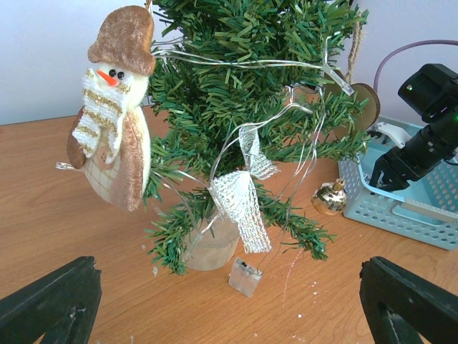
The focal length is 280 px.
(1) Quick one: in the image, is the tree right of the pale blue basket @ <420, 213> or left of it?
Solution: Left
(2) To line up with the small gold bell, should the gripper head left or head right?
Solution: Right
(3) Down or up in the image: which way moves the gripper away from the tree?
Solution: Down
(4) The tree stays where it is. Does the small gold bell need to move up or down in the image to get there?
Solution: Up
